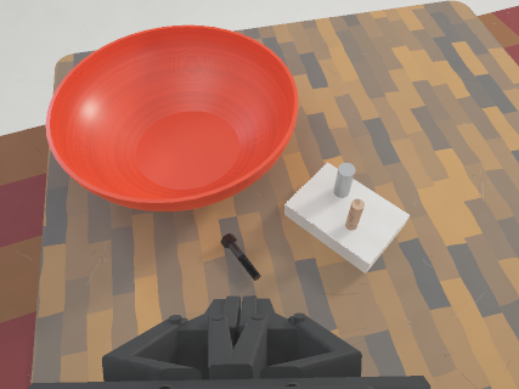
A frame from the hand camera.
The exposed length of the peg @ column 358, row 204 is 2.7 centimeters.
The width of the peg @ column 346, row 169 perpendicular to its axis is 1.2 centimeters.
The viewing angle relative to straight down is 35°.
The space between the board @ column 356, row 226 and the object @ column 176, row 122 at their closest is 2.7 centimeters.
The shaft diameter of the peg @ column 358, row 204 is 0.8 centimeters.
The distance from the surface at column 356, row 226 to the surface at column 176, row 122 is 18.3 centimeters.
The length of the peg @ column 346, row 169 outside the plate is 2.6 centimeters.
